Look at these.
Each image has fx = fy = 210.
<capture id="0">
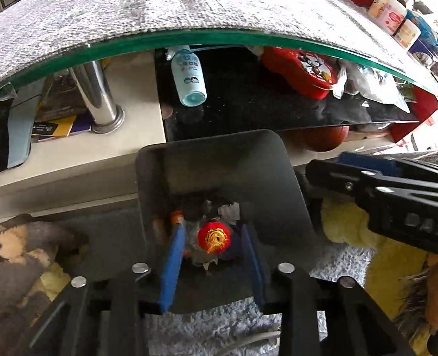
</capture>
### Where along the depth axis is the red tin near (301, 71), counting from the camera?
309 millimetres.

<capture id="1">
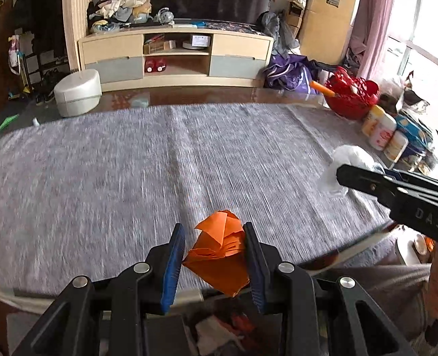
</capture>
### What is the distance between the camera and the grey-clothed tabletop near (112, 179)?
292 millimetres.

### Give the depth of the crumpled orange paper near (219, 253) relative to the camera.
102 millimetres.

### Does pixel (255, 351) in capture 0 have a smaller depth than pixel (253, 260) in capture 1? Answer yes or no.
No.

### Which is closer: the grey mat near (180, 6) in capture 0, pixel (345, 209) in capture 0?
The grey mat near (180, 6) in capture 0.

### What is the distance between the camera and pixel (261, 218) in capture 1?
279 millimetres.

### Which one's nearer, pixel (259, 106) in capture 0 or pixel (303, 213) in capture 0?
Pixel (303, 213) in capture 0.

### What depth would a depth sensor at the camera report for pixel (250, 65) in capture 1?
1486 millimetres.

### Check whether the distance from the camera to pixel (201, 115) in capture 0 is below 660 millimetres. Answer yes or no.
Yes.

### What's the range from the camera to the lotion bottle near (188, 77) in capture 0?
263 millimetres.

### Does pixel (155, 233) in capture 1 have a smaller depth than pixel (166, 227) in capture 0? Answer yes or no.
No.

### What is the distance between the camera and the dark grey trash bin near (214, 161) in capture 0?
244 millimetres.

